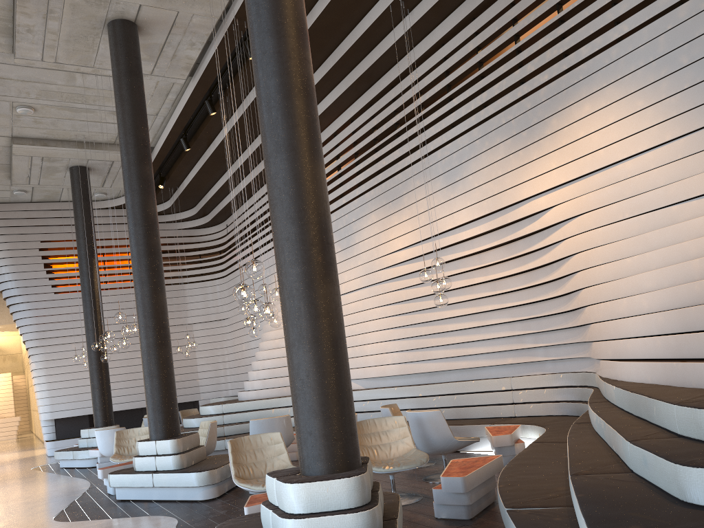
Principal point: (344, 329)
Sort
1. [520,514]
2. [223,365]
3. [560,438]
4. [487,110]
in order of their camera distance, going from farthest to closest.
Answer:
[223,365] → [487,110] → [560,438] → [520,514]

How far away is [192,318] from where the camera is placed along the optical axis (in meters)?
15.6

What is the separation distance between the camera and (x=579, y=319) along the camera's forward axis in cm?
643

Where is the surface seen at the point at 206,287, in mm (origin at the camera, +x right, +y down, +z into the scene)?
(-3577, -1082, 15670)

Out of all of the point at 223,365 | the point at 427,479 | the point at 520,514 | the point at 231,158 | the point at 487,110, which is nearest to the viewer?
the point at 520,514

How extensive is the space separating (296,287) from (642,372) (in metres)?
2.82

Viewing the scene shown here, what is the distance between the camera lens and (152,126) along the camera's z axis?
36.8 ft

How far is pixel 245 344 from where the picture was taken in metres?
14.5

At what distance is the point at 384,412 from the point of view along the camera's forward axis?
24.4 ft

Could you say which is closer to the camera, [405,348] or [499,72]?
[499,72]

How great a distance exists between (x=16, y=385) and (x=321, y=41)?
28547 mm

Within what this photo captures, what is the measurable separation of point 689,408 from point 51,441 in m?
15.3

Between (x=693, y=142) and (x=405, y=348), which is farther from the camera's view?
(x=405, y=348)

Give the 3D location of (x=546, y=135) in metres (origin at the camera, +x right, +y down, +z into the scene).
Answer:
(2.08, -2.01, 6.27)

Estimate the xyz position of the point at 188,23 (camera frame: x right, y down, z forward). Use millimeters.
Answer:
(-2053, -4002, 7930)

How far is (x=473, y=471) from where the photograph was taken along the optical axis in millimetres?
4835

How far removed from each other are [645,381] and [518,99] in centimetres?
355

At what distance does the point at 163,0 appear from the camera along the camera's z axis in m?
7.39

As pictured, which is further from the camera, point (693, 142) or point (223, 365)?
point (223, 365)

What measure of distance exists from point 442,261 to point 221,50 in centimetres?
453

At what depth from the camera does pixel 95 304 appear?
1217 cm

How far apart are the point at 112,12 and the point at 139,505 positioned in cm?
602

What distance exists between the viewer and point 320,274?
3.59m
